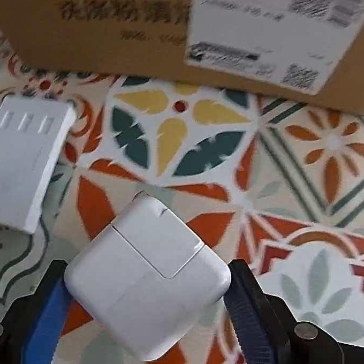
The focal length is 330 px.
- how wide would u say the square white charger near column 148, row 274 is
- It measures about 4.3 cm.
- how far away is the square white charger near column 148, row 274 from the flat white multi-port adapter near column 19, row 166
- Approximately 10.5 cm.
